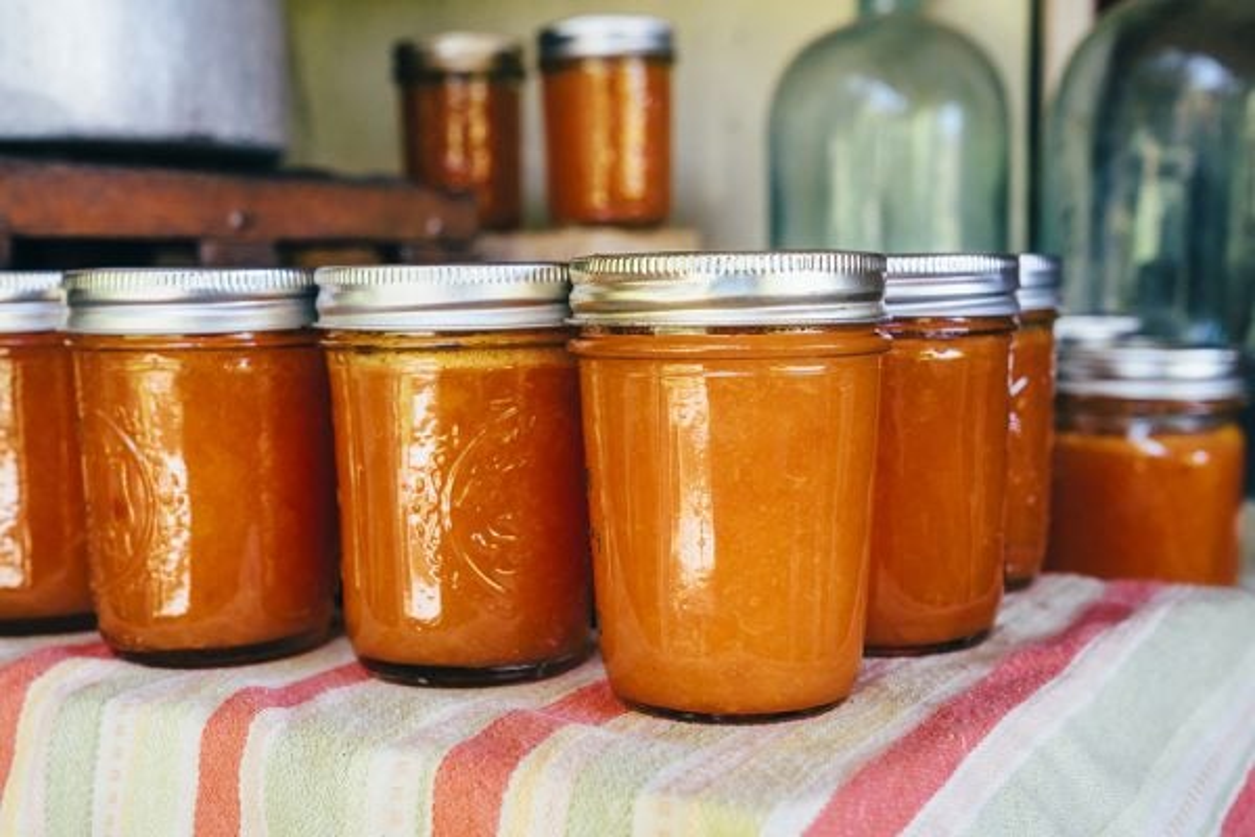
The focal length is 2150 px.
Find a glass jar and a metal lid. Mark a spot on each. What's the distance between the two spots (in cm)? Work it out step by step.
Glass jar: pixel (731, 471), depth ≈ 49.0 cm
Metal lid: pixel (726, 289), depth ≈ 48.1 cm
Gap across the image ≈ 4.1 cm
Depth gap = 49.0 - 48.1 = 0.9 cm
Straight-line distance = sqrt(gap across the image^2 + depth gap^2) = sqrt(4.1^2 + 0.9^2) = 4.2 cm
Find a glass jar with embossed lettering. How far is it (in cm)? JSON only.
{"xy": [457, 469], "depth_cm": 52.9}
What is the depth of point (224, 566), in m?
0.557
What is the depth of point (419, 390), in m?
0.527
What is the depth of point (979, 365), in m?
0.554
